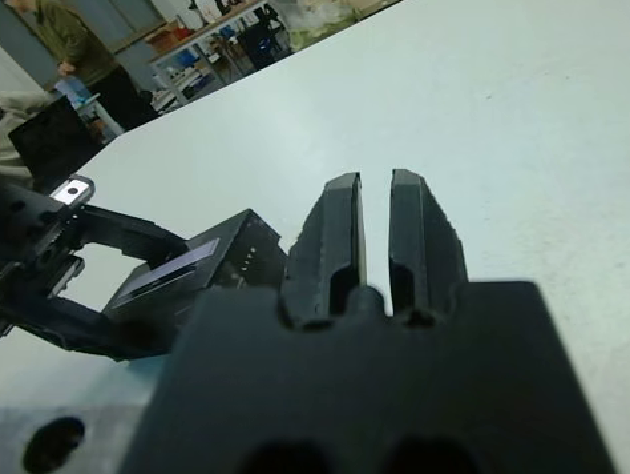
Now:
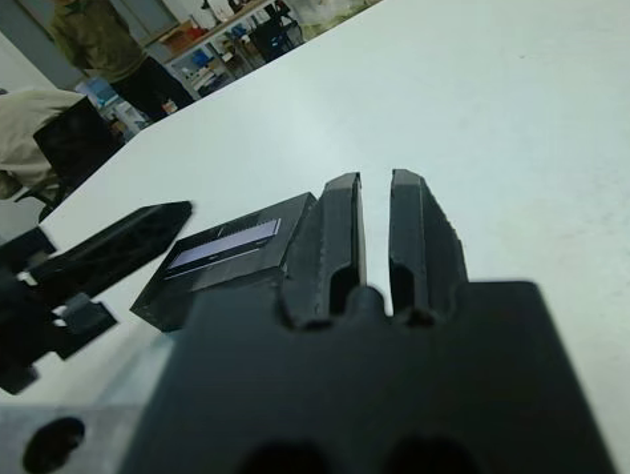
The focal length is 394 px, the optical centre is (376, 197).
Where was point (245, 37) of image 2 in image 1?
[232, 39]
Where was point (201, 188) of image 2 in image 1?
[174, 205]
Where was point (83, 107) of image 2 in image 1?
[61, 106]
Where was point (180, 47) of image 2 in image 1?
[165, 47]
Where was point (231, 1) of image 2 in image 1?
[220, 3]
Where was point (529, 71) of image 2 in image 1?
[496, 110]
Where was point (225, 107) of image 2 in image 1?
[205, 118]
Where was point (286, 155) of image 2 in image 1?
[260, 177]
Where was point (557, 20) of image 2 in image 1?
[526, 59]
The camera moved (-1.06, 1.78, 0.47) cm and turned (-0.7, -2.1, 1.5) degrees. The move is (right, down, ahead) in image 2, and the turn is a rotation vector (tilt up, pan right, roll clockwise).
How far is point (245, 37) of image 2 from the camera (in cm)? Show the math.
In image 1: (232, 39)
Lens distortion: small
Corrected for the turn = (232, 39) rotated by (0.7, 2.1, -1.5) degrees = (243, 39)
Parallax in x = 243 - 245 = -2 px, too small to triangulate
Depth ≈ 371.7 cm
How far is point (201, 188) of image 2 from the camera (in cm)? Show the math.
In image 1: (174, 205)
Lens distortion: small
Corrected for the turn = (174, 205) rotated by (0.7, 2.1, -1.5) degrees = (192, 205)
Parallax in y = 205 - 188 = 17 px
Pixels from centre = 205 - 197 = 8 px
Depth = (focal length · move down - pixels from centre · move ahead) / parallax = (394 · 1.78 - 8 · 0.47) / 17 = (701.32 - 3.76) / 17 = 697.56 / 17 = 41.0 cm
